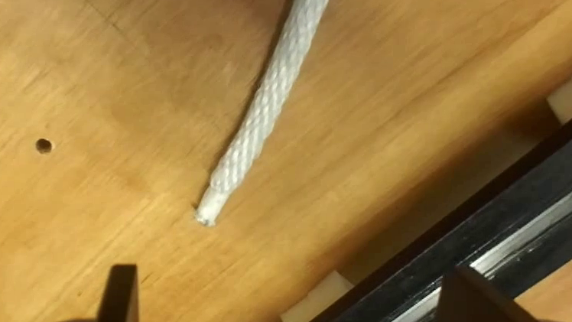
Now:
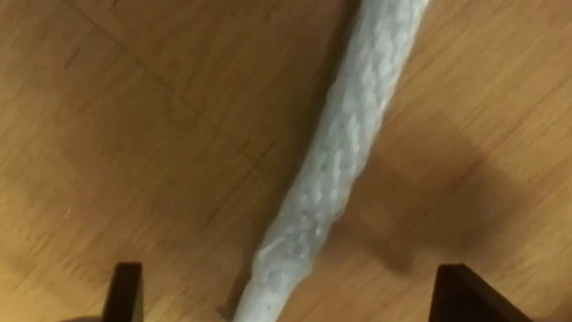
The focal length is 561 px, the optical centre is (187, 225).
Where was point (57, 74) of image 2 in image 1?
[112, 71]
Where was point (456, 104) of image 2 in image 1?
[320, 101]
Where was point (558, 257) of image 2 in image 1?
[367, 182]
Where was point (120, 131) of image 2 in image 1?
[144, 104]
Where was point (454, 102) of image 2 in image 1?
[319, 100]
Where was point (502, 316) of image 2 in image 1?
on the gripper
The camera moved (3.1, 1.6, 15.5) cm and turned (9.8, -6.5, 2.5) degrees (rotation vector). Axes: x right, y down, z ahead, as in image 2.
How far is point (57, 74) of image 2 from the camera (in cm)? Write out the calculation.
In image 1: (112, 71)
Lens distortion: small
Corrected for the turn = (112, 71) rotated by (-9.8, 6.5, -2.5) degrees = (173, 173)
Disparity in x = 173 - 57 = 116 px
Pixels from centre = 173 - 187 = -14 px
Depth = (focal length · move right - pixels from centre · move ahead) / disparity = (561 · 3.1 - (-14) · 15.5) / 116 = (1739.1 - (-217)) / 116 = 1956.1 / 116 = 16.9 cm
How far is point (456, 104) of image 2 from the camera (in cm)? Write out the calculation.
In image 1: (320, 101)
Lens distortion: small
Corrected for the turn = (320, 101) rotated by (-9.8, 6.5, -2.5) degrees = (382, 189)
Disparity in y = 189 - 104 = 85 px
Pixels from centre = 189 - 225 = -36 px
Depth = (focal length · move down - pixels from centre · move ahead) / disparity = (561 · 1.6 - (-36) · 15.5) / 85 = (897.6 - (-558)) / 85 = 1455.6 / 85 = 17.1 cm
